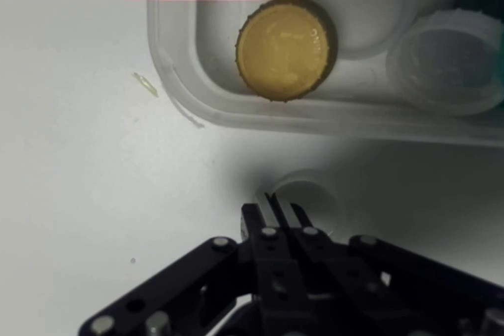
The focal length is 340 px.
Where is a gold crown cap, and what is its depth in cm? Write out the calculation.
Position in the image: (283, 51)
Opposite edges: (235, 51), (336, 51)
Apparent size = 336 - 235 = 101 px
Physical size ~ 3.9 cm
Distance = focal length * physical size / apparent size = 340 * 3.9 / 101 = 13.1 cm
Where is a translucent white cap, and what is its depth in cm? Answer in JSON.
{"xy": [444, 65], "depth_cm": 12.7}
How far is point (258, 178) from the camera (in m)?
0.167
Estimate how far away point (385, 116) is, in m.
0.148
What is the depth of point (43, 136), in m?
0.179
